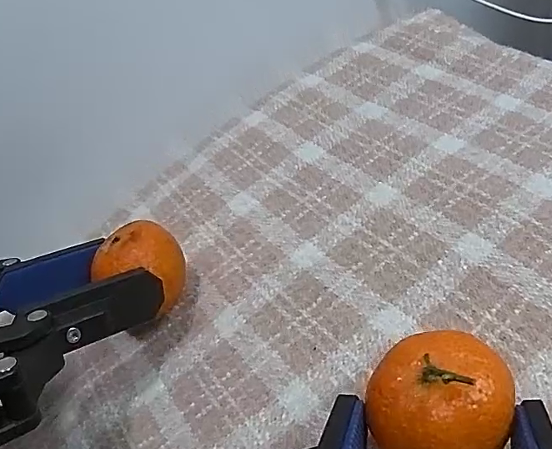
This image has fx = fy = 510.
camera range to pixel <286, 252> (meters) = 0.201
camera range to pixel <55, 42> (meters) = 0.225
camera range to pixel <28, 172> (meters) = 0.245
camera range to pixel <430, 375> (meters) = 0.108
